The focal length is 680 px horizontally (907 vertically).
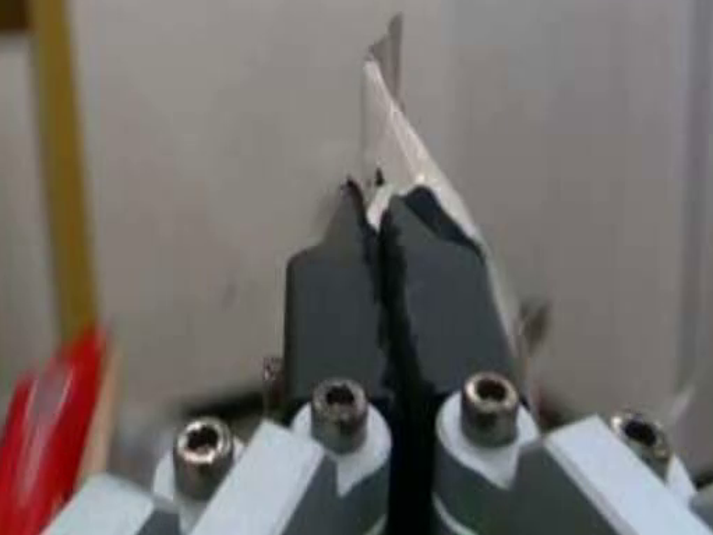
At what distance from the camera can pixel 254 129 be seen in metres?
1.229

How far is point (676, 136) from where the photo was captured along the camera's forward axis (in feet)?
2.986

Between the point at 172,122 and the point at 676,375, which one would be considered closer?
the point at 676,375

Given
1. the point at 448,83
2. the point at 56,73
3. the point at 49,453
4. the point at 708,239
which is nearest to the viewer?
the point at 49,453

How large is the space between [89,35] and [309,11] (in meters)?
0.397

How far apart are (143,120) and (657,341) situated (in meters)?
0.850

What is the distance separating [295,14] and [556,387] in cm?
68.6

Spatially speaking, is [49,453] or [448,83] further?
[448,83]

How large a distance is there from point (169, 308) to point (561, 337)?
0.688 m

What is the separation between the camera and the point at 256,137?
123.1 cm

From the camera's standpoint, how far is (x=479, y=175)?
1476mm

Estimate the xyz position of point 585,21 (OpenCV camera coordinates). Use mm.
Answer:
(344, -280, 1034)

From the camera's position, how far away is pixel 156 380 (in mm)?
1209

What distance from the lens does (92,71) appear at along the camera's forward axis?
1.085 meters

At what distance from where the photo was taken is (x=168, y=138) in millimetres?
1158

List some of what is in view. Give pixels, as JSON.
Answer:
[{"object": "white scrap", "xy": [398, 116]}]

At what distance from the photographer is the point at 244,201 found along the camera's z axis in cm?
123.9

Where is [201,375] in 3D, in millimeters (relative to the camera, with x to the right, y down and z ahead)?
(-291, 149, 1247)
